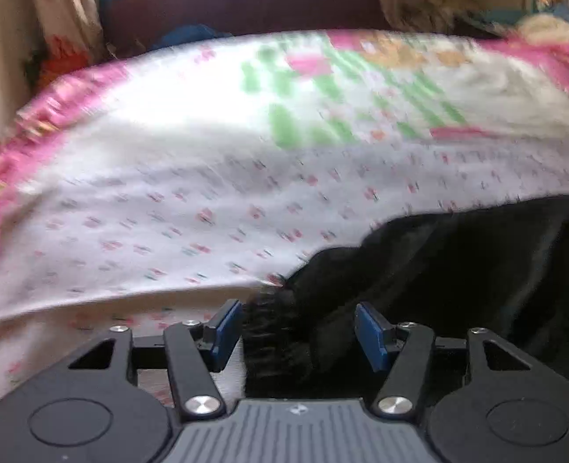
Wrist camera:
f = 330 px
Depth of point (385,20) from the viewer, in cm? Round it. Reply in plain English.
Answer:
Depth: 151 centimetres.
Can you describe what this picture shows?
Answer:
A gripper's two dark fingers are positioned over a crumpled black cloth lying on pale patterned fabric.
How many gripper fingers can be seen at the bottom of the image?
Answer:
Two gripper fingers can be seen.
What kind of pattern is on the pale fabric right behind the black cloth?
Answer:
It has small pinkish-purple marks scattered over a pale background.
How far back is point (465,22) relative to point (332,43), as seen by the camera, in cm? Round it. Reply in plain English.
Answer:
Roughly 48 centimetres.
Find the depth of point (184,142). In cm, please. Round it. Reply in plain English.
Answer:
38 centimetres from the camera.
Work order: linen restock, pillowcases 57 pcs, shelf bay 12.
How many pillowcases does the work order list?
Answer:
57 pcs
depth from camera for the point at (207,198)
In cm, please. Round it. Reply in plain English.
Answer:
30 centimetres or so.
